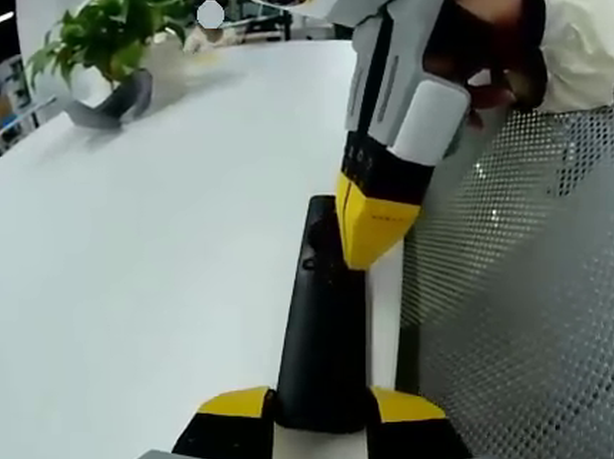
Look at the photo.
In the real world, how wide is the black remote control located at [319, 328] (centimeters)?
3.8
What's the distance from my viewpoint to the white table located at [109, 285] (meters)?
0.167
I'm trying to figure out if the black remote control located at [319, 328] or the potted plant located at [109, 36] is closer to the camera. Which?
black remote control
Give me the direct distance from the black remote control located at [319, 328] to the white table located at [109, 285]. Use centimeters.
14.9
